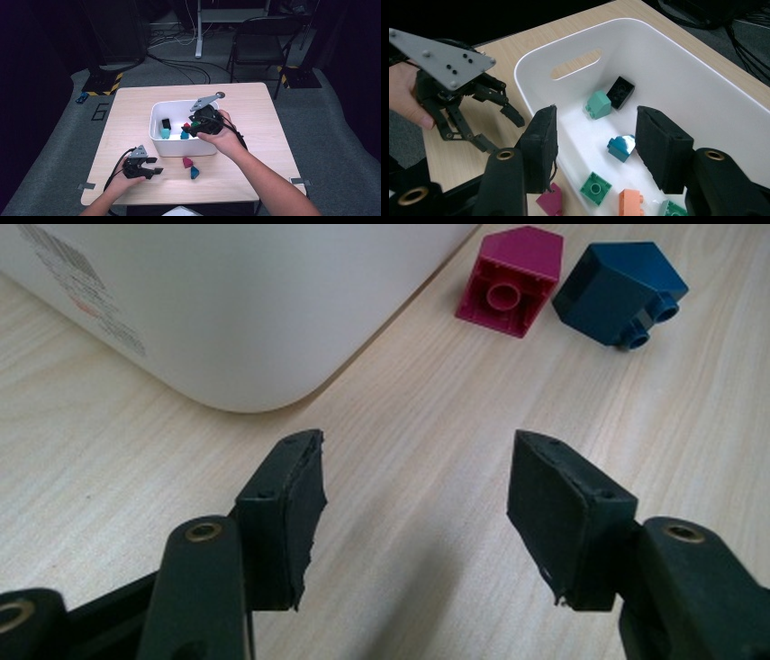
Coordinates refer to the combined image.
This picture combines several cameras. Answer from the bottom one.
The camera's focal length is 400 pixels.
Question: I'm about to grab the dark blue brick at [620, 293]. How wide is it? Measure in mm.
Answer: Looks like 43 millimeters.

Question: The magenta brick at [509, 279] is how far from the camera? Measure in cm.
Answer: I'd say 15.2 centimeters.

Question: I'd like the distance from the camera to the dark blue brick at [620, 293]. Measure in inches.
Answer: Estimated at 6.3 inches.

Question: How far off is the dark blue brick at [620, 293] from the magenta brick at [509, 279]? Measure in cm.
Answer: roughly 4.9 centimeters

